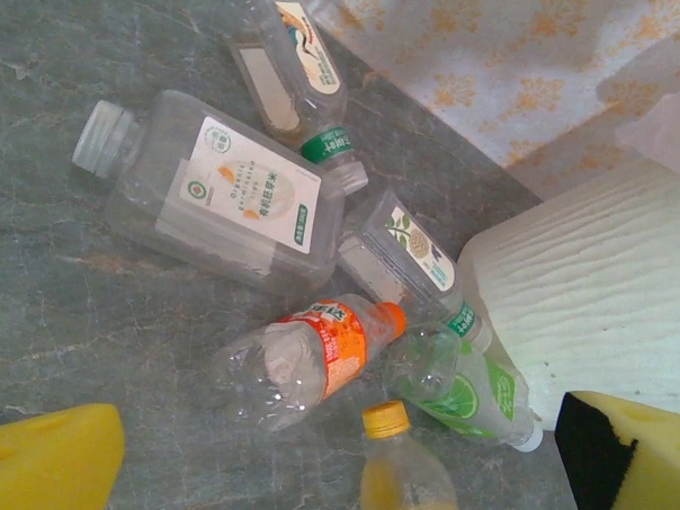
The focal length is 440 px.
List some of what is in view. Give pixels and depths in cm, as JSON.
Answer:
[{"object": "white-labelled bottle", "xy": [220, 195], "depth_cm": 25.4}, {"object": "green-labelled bottle", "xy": [467, 392], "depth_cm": 33.0}, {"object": "orange-labelled bottle", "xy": [315, 358], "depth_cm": 25.4}]

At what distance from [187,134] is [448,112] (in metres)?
0.371

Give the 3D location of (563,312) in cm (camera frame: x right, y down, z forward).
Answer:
(17.5, 4.5, 34.9)

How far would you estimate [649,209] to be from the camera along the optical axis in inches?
12.33

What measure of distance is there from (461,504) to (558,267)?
0.213 meters

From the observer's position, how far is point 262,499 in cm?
26.9

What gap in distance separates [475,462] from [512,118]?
1.257ft

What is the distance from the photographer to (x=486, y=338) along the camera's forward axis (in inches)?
15.09

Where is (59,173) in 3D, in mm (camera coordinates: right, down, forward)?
(-162, -47, 250)

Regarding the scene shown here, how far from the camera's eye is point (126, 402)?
23.8 cm

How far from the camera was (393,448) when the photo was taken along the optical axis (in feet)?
0.993

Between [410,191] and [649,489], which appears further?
[410,191]

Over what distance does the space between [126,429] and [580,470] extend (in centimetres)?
22.6

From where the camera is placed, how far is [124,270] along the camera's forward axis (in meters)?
0.258

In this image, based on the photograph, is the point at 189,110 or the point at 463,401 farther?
the point at 463,401

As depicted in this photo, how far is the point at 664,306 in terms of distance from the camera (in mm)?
295

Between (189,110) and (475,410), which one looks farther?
(475,410)

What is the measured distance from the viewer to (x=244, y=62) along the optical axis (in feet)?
1.185
